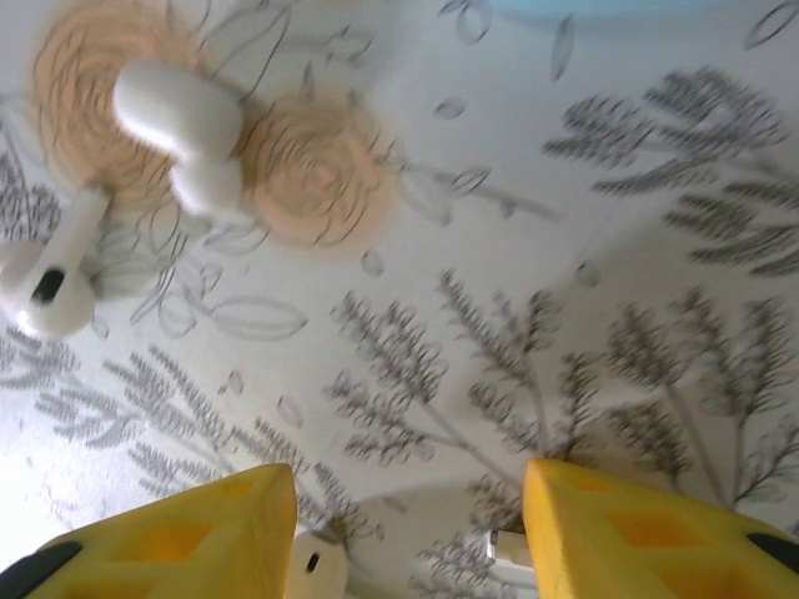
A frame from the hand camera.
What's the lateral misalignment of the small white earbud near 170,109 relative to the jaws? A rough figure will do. 4 centimeters left, approximately.
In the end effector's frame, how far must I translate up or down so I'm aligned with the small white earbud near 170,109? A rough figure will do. Move 7 centimeters up.
